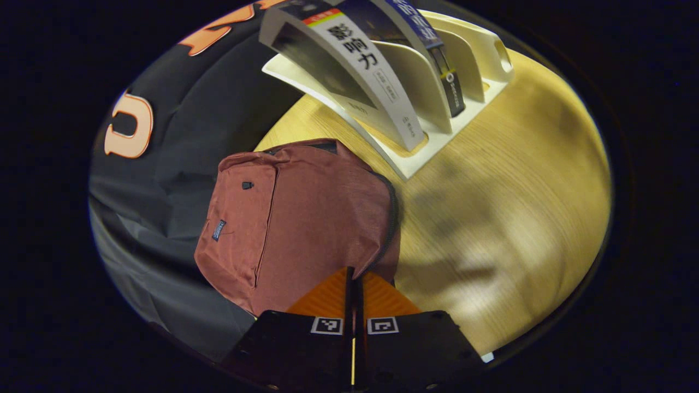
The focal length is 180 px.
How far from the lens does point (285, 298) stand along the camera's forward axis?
0.177m

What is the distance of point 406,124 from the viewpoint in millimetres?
173

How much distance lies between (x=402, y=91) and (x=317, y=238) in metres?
0.197

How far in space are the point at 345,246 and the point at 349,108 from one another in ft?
0.770

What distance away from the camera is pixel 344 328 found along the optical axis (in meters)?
0.061

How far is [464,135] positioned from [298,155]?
0.224 meters

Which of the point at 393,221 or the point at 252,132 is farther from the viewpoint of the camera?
the point at 252,132

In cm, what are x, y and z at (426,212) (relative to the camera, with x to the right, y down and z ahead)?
(8.9, 1.4, 18.2)

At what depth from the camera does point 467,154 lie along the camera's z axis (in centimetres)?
16.8

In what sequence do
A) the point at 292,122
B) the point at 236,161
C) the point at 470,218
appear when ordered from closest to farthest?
the point at 470,218 < the point at 236,161 < the point at 292,122

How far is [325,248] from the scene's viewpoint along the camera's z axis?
0.590ft

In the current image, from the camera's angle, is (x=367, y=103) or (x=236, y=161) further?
(x=236, y=161)

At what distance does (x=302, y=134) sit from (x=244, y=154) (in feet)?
0.527

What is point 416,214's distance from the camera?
188mm

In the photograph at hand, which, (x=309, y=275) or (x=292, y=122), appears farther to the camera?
(x=292, y=122)

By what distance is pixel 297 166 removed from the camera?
22.4 cm

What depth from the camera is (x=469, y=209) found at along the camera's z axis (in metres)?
0.155

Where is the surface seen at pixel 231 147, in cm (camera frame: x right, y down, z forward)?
(-36.4, -19.2, 43.8)

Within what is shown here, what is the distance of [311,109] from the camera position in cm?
39.6

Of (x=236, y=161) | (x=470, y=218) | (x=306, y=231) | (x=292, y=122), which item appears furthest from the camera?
(x=292, y=122)

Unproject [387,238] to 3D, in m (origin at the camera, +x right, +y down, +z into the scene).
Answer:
(0.038, 0.041, 0.160)

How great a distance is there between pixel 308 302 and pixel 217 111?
525 mm

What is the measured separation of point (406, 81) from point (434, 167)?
0.122 meters
